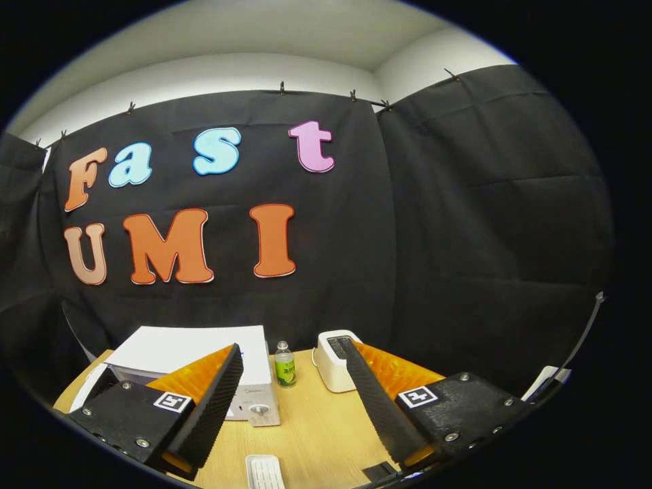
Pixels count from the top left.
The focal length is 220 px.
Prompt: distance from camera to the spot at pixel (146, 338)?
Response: 16 in

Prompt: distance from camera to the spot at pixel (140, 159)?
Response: 22 in

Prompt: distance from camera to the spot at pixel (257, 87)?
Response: 28 in

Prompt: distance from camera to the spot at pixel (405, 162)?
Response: 37 in

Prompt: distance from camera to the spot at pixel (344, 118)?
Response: 35 in

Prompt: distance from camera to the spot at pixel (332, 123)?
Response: 34 in

